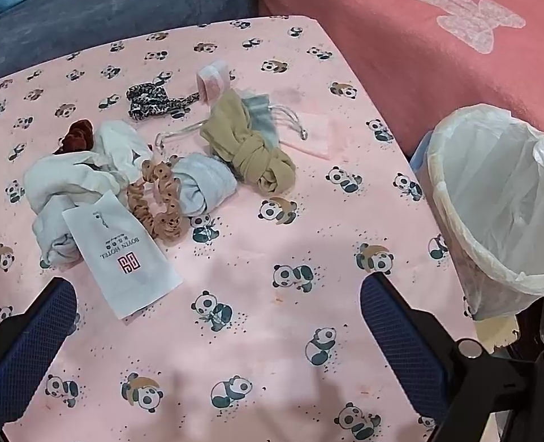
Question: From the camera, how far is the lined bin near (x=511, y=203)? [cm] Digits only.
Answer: 44.0

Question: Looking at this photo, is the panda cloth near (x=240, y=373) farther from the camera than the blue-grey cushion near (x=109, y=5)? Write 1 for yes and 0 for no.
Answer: 0

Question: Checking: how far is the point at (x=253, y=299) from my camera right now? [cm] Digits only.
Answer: 28.5

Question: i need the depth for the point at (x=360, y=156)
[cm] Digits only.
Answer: 35.9

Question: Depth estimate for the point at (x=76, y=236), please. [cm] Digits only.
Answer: 26.8

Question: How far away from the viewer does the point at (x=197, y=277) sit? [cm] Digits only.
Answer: 29.4

